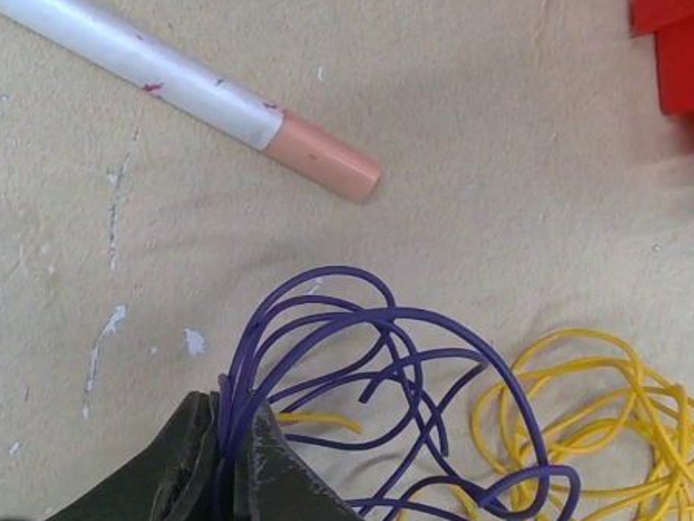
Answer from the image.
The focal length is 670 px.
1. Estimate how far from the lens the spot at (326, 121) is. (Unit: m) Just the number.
0.188
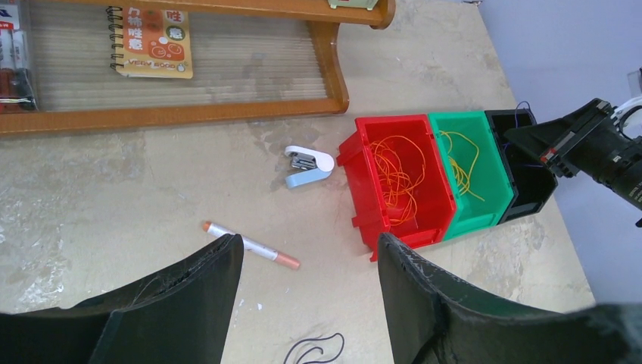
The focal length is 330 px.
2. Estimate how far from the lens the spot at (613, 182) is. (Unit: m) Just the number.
0.389
